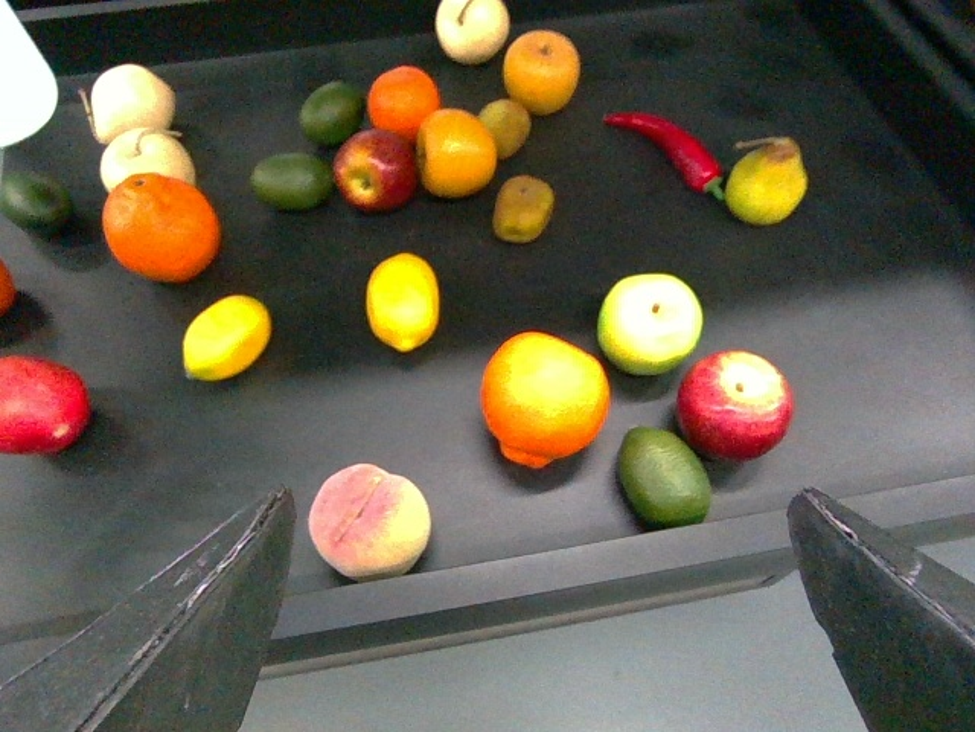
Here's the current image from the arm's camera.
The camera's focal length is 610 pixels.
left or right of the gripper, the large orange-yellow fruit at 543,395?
Looks like right.
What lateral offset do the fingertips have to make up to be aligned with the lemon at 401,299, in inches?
Should be 3.2 in to the left.
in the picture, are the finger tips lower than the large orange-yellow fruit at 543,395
Yes.
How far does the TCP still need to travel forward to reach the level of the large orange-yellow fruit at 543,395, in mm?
Close to 284 mm.
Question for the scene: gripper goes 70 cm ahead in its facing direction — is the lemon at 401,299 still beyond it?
No
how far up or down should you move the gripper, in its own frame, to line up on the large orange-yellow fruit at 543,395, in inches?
Move 6.1 in down.
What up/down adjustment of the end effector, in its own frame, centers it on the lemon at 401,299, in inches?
Shift 5.2 in down.
